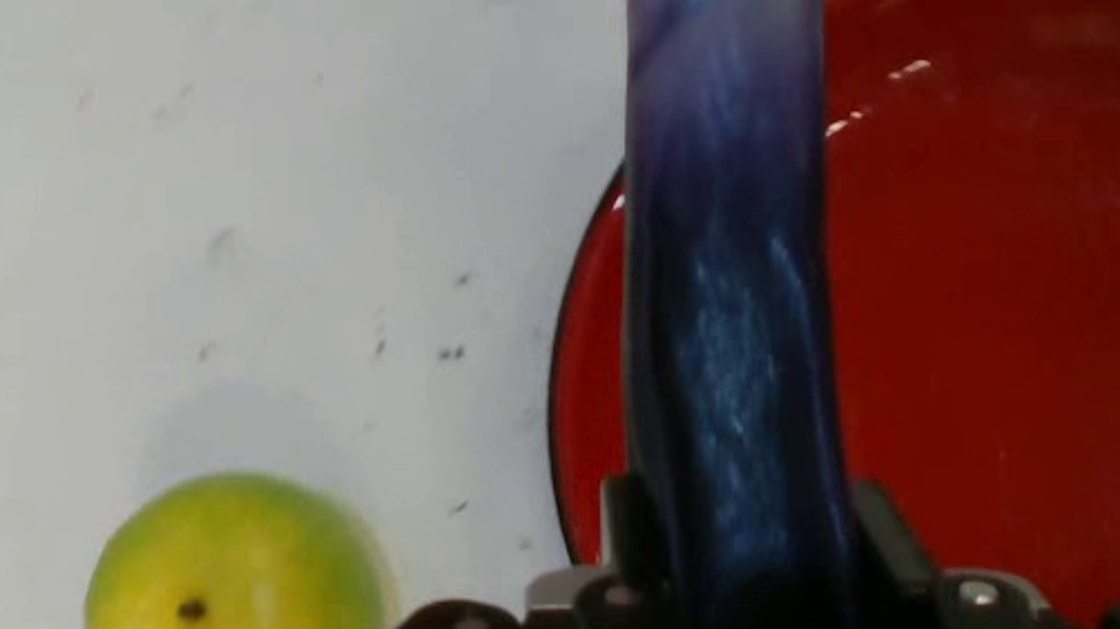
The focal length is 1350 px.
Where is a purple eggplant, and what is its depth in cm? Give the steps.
Location: (730, 255)
Edges: (627, 279), (823, 266)
Size in the image = √((823 − 627)² + (279 − 266)²) = 196 px
Actual size ≈ 2.3 cm
Distance = focal length × actual size / size in the image = 1350 × 2.3 / 196 = 15.8 cm
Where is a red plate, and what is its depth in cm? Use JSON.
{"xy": [1038, 230], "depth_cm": 36.1}
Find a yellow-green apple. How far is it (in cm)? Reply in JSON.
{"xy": [233, 612], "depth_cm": 36.3}
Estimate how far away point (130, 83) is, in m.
0.50
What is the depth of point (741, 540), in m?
0.15
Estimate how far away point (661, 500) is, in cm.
15.8
